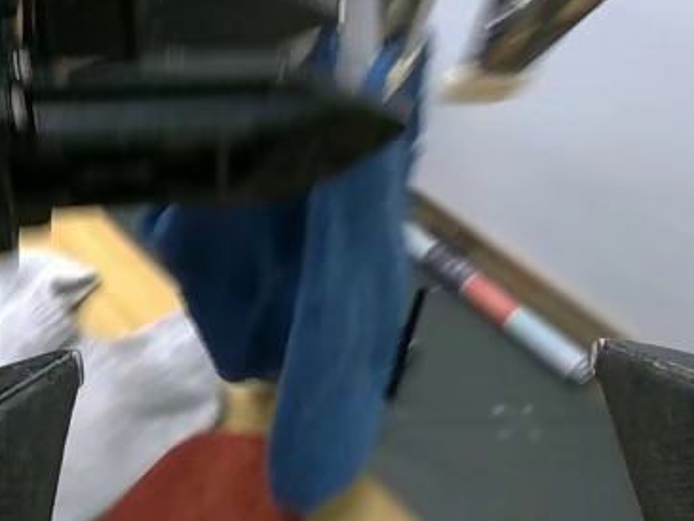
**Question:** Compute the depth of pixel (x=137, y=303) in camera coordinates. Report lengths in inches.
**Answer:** Around 15 in.

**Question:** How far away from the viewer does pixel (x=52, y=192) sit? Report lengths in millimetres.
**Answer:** Maybe 135 mm.

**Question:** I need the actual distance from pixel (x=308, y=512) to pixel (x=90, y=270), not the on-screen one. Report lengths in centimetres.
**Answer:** About 18 cm, straight-line.

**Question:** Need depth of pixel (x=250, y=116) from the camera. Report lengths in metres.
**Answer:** I'd say 0.14 m.

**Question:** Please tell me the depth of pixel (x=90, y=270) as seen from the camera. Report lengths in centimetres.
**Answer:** Approximately 39 cm.

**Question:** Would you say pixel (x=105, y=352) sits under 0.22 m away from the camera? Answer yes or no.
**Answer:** no

